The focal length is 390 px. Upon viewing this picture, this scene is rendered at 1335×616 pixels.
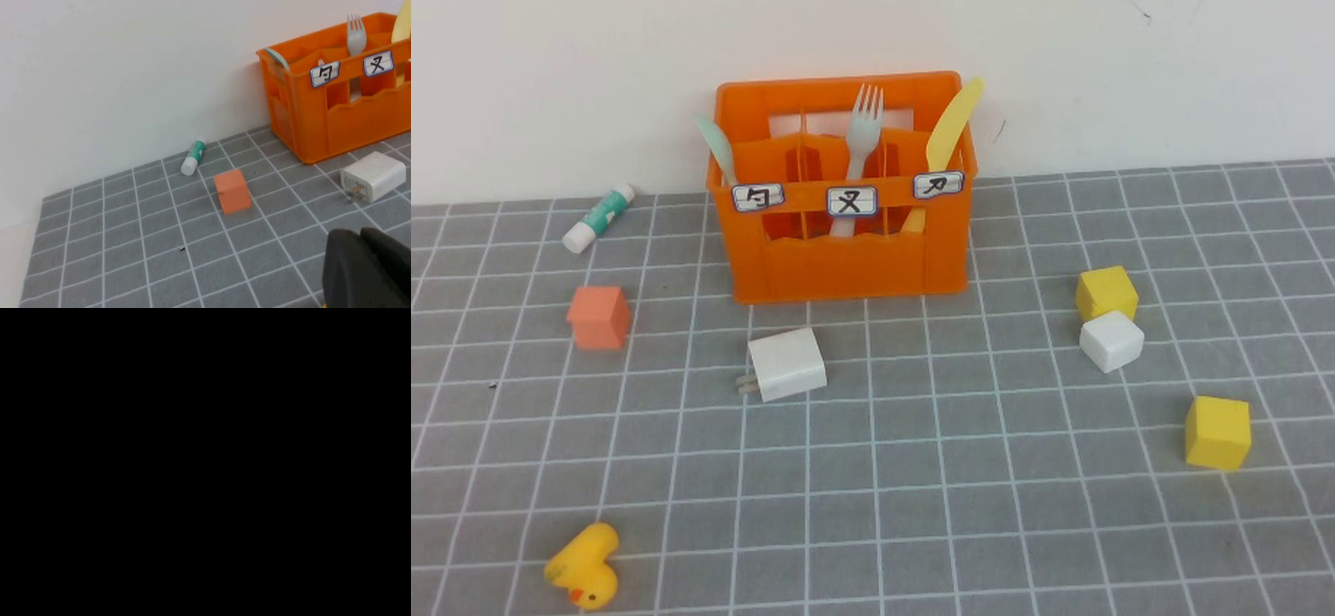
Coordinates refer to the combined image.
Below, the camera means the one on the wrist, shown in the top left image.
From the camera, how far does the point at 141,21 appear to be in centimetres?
53.9

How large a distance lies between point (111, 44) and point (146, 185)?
0.688 feet

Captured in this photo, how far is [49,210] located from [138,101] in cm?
21.9

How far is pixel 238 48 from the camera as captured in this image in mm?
587

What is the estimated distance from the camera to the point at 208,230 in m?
0.470

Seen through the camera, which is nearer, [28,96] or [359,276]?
[359,276]

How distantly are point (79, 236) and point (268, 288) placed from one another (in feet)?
0.907

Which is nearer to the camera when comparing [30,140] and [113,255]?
[113,255]

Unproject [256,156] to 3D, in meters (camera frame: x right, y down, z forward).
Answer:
(0.079, -0.004, 0.583)

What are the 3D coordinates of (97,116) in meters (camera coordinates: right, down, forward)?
(-0.160, -0.066, 0.593)

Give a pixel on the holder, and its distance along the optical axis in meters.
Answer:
(340,122), 0.497 meters

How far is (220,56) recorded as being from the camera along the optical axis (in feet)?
1.925

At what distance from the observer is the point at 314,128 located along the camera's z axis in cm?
49.4

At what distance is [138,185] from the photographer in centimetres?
59.8

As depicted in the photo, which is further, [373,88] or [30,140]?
[30,140]

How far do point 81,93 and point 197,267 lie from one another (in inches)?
12.25

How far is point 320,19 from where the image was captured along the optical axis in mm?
590

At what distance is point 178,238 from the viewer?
18.52 inches
